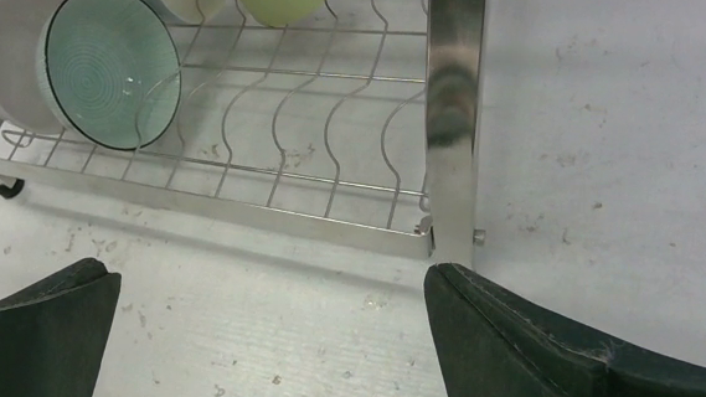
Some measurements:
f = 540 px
How far does the teal plate at x=109, y=68 sit to either side of the jaws? Left 11.7 cm
Along the gripper's axis, how far is the white bowl at x=6, y=19 ahead of the jaws? 25.0 cm
what sideways move puts the gripper in line with the white bowl at x=6, y=19? Left 18.3 cm
17 cm forward along the gripper axis — would that still leave it short of the teal plate at x=109, y=68? Return a boolean. True
